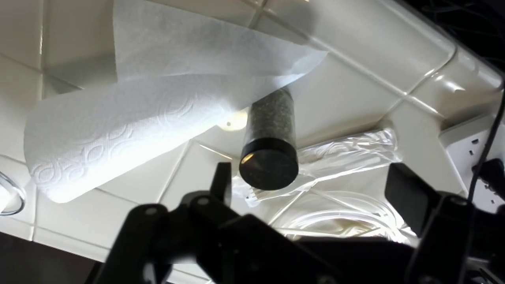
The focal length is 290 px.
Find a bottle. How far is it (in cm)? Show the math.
Position in the image: (272, 126)
Edges: (244, 141), (295, 137)
Size in the image = sqrt((295 - 244)^2 + (141 - 137)^2) = 51 px
True size: about 3.9 cm
Distance = focal length * true size / size in the image = 290 * 3.9 / 51 = 22.2 cm
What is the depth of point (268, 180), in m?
0.221
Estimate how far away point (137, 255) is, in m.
0.086
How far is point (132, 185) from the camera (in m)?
0.378
